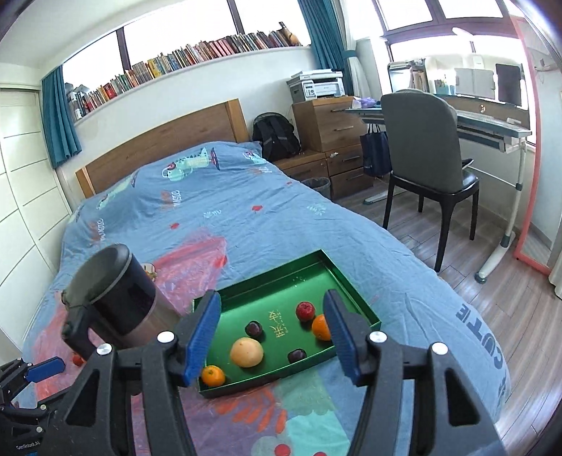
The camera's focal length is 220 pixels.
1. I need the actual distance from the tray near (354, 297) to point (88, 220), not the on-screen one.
148.7 centimetres
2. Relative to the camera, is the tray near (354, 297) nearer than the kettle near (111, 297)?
nope
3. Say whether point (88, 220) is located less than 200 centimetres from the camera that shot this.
yep
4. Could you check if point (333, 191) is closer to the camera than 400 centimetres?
yep
